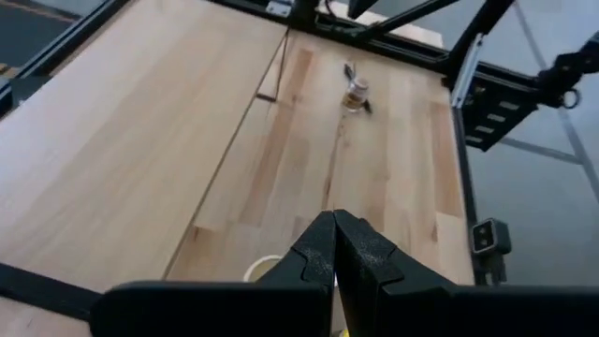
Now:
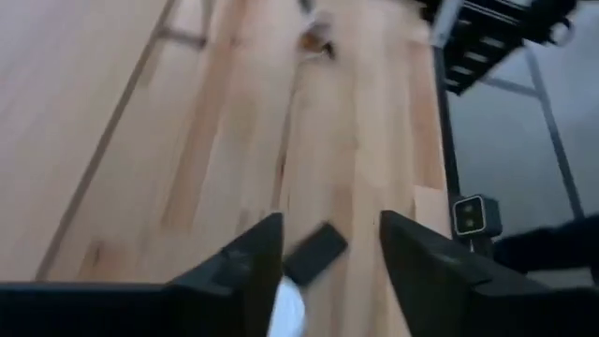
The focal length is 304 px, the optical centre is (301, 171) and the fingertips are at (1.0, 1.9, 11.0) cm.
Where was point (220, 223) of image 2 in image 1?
[281, 224]
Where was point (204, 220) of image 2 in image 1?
[269, 221]
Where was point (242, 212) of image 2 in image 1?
[297, 218]
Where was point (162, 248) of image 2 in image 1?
[239, 236]
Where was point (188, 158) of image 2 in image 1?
[260, 178]
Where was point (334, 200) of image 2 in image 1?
[368, 215]
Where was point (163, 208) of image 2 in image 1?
[241, 209]
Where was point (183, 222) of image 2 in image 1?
[255, 221]
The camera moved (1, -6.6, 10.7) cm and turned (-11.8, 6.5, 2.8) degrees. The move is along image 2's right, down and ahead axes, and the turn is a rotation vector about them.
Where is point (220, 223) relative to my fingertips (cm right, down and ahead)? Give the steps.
Match in image 1: (281, 224)
Lens distortion: small
With the camera's turn undone = (281, 224) rotated by (11.8, -6.5, -2.8) degrees = (247, 163)
Shift in y = 163 - 223 = -60 px
Pixels from centre = 163 - 171 = -8 px
Depth = (focal length * move down - pixels from centre * move ahead) / shift = (304 * (-6.6) - (-8) * 10.7) / (-60) = (-2006.4 - (-85.6)) / (-60) = -1920.8 / (-60) = 32.0 cm
Right of the camera = (x - centre x) * depth / focal length = (220 - 301) * 32.0 / 304 = -8.5 cm
Down from the camera = (y - centre y) * depth / focal length = (223 - 171) * 32.0 / 304 = 5.5 cm
From the fingertips = (right, down, depth) - fingertips = (-8.5, 5.5, 32.0) - (1.0, 1.9, 11.0) = (-9.5, 3.6, 21.0) cm
Is that point where the fingertips would close? no
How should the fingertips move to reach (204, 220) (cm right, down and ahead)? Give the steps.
Match in image 1: (269, 221)
Lens distortion: small
With the camera's turn undone = (269, 221) rotated by (11.8, -6.5, -2.8) degrees = (235, 161)
Shift in y = 161 - 220 = -59 px
Pixels from centre = 161 - 171 = -10 px
Depth = (focal length * move down - pixels from centre * move ahead) / shift = (304 * (-6.6) - (-10) * 10.7) / (-59) = (-2006.4 - (-107)) / (-59) = -1899.4 / (-59) = 32.2 cm
Right of the camera = (x - centre x) * depth / focal length = (204 - 301) * 32.2 / 304 = -10.3 cm
Down from the camera = (y - centre y) * depth / focal length = (220 - 171) * 32.2 / 304 = 5.2 cm
From the fingertips = (right, down, depth) - fingertips = (-10.3, 5.2, 32.2) - (1.0, 1.9, 11.0) = (-11.3, 3.3, 21.2) cm
Is that point where the fingertips would close? no
